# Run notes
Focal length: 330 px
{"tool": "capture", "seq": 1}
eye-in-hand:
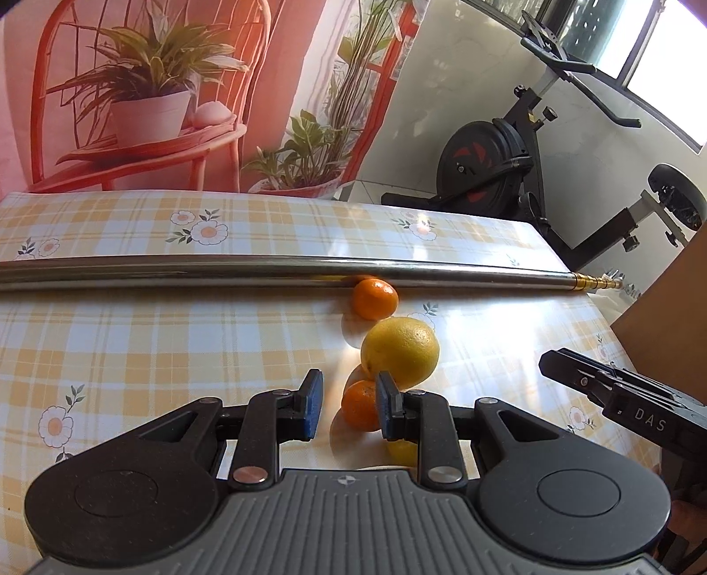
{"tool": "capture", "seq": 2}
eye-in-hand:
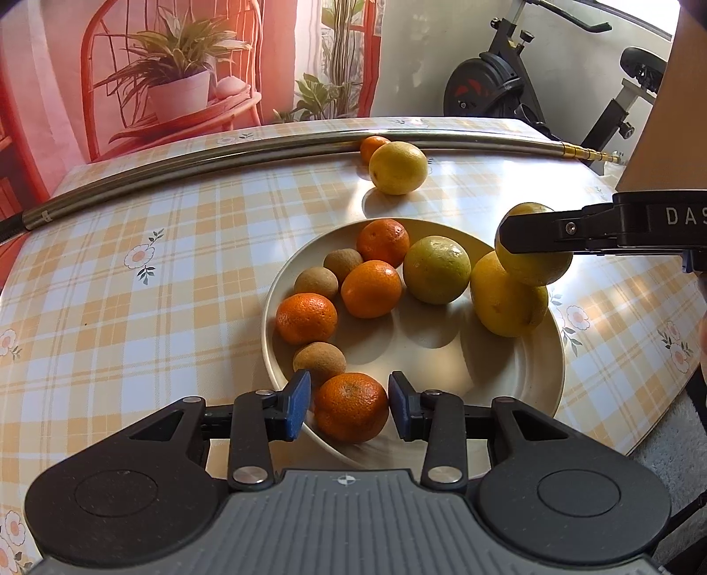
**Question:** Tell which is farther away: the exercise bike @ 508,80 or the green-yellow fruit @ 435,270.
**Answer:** The exercise bike is more distant.

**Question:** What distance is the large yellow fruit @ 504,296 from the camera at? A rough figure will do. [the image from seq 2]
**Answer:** 0.19 metres or so.

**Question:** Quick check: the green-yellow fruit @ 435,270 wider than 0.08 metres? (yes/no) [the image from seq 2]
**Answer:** No.

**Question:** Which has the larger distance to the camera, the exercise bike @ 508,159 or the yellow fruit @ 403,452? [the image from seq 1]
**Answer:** Farther: the exercise bike

